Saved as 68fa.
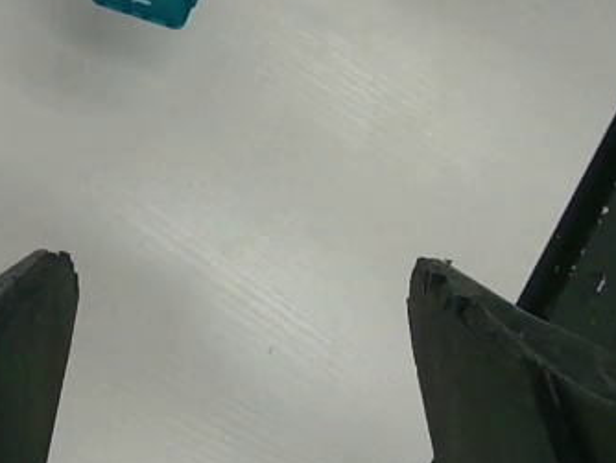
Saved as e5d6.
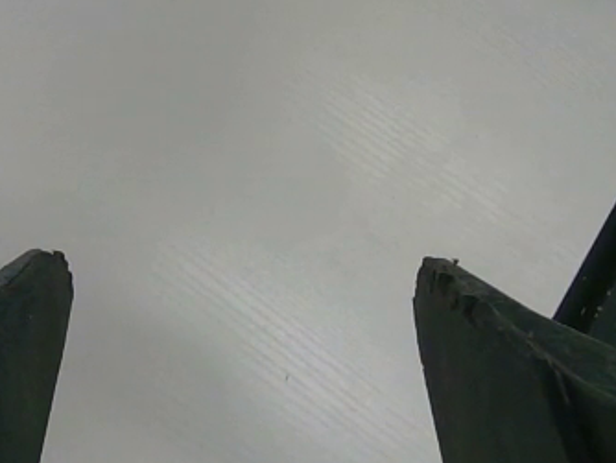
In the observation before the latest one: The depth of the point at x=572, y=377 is 8.7 cm.
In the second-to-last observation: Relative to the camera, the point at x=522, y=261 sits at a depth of 38.9 cm.
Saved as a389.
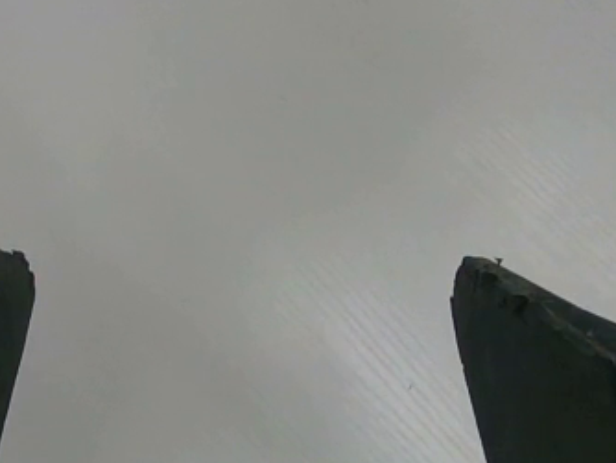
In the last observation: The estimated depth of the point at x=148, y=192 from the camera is 36.2 cm.
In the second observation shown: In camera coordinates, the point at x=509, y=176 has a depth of 39.2 cm.
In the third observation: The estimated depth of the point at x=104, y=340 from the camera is 34.9 cm.
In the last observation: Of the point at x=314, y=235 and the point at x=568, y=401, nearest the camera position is the point at x=568, y=401.
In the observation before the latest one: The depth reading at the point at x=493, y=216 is 38.8 cm.
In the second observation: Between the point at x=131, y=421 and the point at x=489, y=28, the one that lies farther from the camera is the point at x=489, y=28.
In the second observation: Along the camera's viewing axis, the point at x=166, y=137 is 35.8 cm out.
